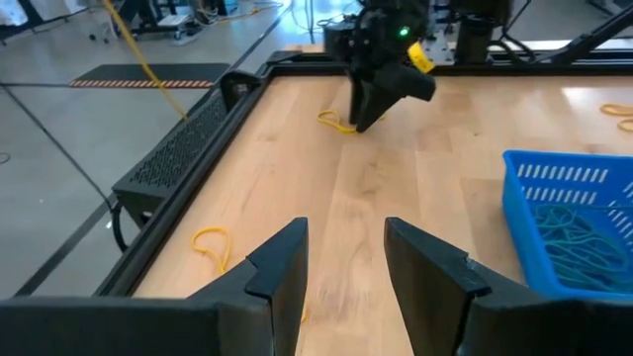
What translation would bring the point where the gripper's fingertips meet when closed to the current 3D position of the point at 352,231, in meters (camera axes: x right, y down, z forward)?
(0.023, 0.031, 0.208)

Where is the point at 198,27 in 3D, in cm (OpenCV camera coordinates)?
(-149.8, -191.2, 394.9)

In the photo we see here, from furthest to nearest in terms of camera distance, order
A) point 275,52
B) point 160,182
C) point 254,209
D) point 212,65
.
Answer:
point 212,65, point 160,182, point 275,52, point 254,209

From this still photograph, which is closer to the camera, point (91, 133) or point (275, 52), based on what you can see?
point (275, 52)

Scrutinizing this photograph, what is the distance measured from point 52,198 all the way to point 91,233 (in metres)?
0.50

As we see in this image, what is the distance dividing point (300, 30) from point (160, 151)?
3.11 metres

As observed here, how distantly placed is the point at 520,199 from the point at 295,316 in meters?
0.24

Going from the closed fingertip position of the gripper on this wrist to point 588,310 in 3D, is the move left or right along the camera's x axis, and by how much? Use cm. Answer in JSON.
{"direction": "right", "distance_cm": 2.1}

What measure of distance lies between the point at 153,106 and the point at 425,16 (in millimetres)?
2663

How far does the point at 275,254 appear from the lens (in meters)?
0.08

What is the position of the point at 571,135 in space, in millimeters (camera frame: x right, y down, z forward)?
(325, -58, 409)

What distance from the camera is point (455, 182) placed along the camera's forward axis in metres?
0.36

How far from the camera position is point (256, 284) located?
63 millimetres

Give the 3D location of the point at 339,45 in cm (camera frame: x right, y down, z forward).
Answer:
(2.5, -16.0, 37.8)

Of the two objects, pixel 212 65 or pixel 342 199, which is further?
pixel 212 65

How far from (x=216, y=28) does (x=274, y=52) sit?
3.89m

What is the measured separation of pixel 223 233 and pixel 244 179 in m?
0.09

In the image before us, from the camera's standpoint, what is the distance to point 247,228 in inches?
12.99

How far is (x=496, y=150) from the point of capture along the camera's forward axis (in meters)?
0.40

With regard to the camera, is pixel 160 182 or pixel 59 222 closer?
pixel 160 182

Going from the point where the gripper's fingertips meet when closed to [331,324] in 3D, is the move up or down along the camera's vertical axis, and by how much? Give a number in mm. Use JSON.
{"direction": "down", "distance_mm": 92}

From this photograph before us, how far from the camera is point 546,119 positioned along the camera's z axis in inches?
17.43

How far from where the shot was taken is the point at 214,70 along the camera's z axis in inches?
116.13

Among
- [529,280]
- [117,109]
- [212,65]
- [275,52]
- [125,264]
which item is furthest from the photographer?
[212,65]

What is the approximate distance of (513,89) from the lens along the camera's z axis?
514 mm

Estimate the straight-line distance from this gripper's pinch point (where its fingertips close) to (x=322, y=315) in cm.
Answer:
16.9

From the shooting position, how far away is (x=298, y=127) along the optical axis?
0.47 m
